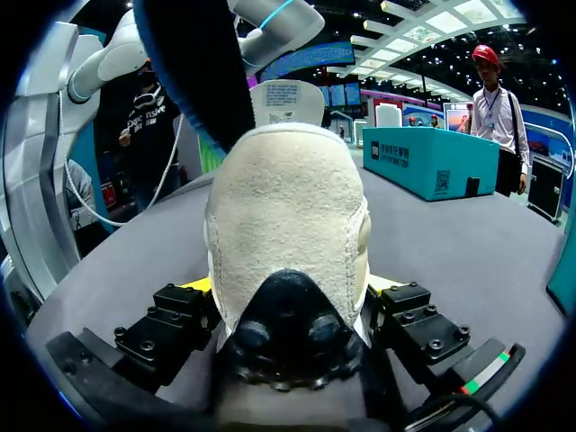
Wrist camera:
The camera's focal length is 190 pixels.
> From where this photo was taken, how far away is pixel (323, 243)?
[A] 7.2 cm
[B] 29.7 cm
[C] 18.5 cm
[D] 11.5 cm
[A] 7.2 cm
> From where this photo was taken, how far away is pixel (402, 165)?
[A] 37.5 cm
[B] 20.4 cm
[A] 37.5 cm
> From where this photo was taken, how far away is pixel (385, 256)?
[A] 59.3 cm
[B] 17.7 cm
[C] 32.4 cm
[B] 17.7 cm
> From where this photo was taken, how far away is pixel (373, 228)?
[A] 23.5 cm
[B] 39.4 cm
[A] 23.5 cm
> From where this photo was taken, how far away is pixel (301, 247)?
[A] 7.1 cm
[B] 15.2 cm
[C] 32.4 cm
[A] 7.1 cm
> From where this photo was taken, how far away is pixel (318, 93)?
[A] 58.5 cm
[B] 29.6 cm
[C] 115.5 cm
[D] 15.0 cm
[D] 15.0 cm
